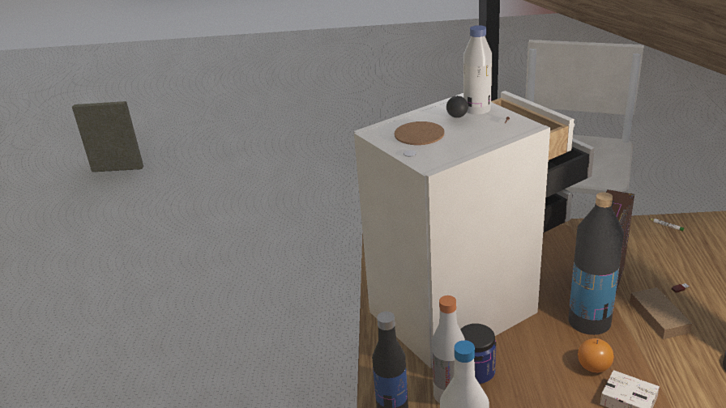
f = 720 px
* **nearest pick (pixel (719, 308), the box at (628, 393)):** The box at (628, 393).
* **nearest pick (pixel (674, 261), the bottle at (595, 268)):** The bottle at (595, 268).
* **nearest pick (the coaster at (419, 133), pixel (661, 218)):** The coaster at (419, 133).
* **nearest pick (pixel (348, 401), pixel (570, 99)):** Pixel (348, 401).
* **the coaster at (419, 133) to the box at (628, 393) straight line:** 2.0 ft.
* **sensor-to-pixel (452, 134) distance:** 4.4 ft.
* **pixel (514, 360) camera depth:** 4.7 ft.
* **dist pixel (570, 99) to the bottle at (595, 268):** 5.1 ft.
